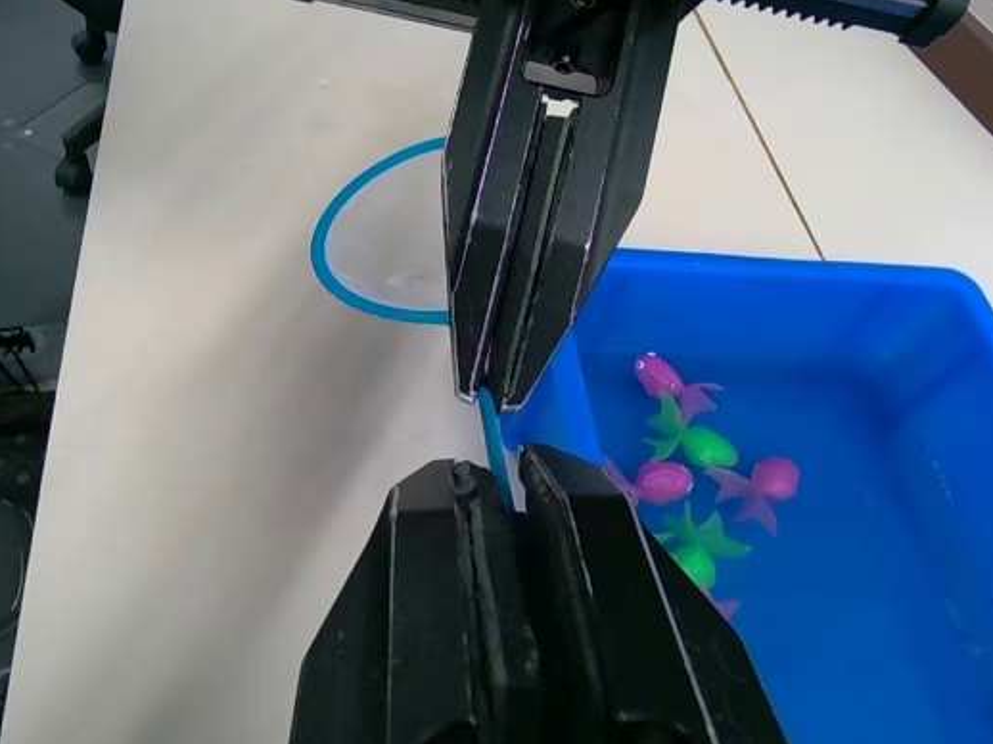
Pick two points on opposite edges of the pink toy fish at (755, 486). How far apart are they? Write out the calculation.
Real size ≈ 3.0 cm
Edge pixels: (715, 468), (787, 500)
Size in pixels = √((787 − 715)² + (500 − 468)²) = 79 px
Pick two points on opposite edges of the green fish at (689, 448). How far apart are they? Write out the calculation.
Real size ≈ 3.0 cm
Edge pixels: (650, 418), (712, 466)
Size in pixels = √((712 − 650)² + (466 − 418)²) = 78 px
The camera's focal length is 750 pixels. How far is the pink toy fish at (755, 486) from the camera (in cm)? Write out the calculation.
Distance = focal length × real size / size in pixels = 750 × 3.0 / 79 = 28.5 cm
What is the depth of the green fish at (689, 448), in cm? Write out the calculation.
Distance = focal length × real size / size in pixels = 750 × 3.0 / 78 = 28.8 cm
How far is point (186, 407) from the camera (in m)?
0.294
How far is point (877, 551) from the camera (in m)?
0.287
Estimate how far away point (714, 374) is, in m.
0.318
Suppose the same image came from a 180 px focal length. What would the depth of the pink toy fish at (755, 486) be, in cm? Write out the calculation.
Distance = focal length × real size / size in pixels = 180 × 3.0 / 79 = 6.8 cm
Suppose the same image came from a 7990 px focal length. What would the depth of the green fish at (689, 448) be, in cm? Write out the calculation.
Distance = focal length × real size / size in pixels = 7990 × 3.0 / 78 = 307.3 cm
